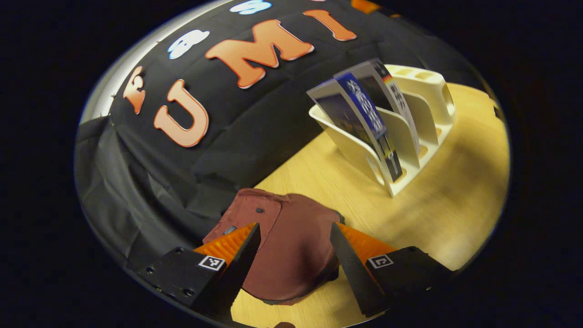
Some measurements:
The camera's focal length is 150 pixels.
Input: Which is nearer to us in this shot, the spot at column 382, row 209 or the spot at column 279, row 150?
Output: Looks like the spot at column 382, row 209.
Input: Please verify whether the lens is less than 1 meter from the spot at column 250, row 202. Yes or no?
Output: Yes
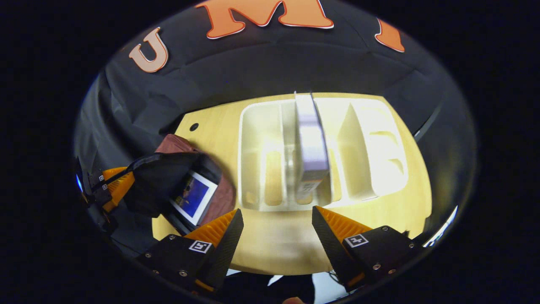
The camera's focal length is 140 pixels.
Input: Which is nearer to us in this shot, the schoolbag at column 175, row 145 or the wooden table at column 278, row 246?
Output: Looks like the wooden table.
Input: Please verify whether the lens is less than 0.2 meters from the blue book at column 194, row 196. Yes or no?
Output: No
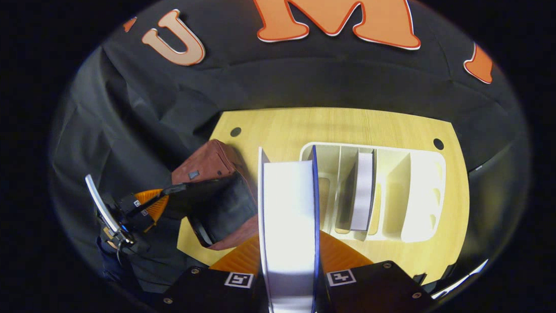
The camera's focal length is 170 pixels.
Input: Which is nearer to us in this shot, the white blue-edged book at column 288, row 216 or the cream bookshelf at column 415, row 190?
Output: Looks like the white blue-edged book.
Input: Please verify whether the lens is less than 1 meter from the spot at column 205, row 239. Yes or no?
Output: Yes
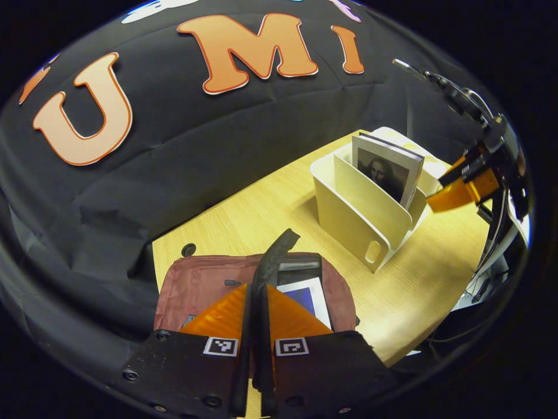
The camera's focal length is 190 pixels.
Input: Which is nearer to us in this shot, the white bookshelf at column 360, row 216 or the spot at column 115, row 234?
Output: Looks like the white bookshelf at column 360, row 216.
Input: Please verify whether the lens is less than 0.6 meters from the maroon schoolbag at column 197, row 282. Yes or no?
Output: Yes
